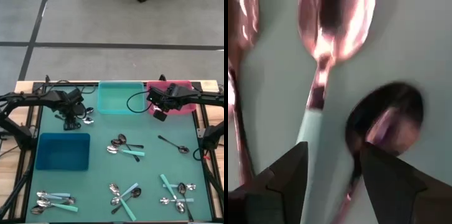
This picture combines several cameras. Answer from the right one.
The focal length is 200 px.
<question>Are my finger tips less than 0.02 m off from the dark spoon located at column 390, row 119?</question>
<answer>no</answer>
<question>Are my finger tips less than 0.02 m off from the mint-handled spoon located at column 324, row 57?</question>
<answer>no</answer>
